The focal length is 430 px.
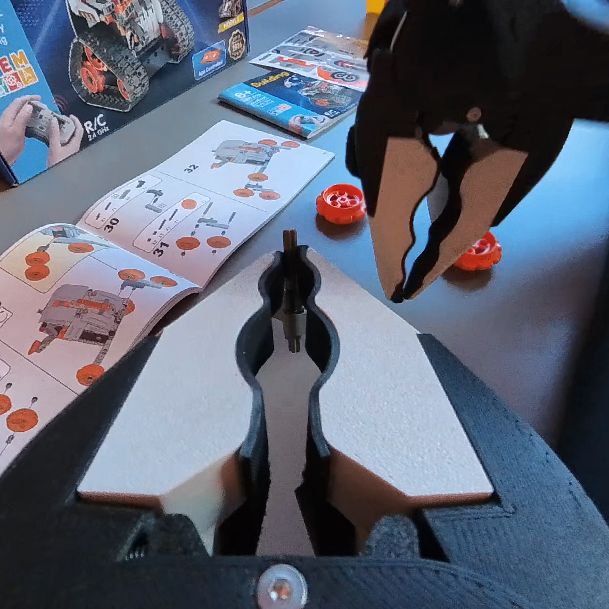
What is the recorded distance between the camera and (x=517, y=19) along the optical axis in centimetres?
10.4

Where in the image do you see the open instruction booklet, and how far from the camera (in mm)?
(48, 324), 250 mm

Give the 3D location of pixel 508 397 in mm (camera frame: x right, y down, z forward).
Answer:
(108, 48, 232)

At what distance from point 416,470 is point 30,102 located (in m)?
0.399

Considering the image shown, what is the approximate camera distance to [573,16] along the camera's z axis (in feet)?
0.290

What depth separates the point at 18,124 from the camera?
12.97 inches

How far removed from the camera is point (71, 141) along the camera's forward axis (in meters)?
0.373

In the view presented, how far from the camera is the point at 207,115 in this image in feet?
1.400

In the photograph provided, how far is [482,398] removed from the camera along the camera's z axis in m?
0.081

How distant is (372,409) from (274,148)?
13.69 inches

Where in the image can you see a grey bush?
(296, 323)

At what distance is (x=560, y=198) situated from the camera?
1.113ft

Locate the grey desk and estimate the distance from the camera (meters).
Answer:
[474,346], 0.253 meters

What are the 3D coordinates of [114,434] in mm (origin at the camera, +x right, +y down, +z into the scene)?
(-33, 22, 73)

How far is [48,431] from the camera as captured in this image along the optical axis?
0.074 metres
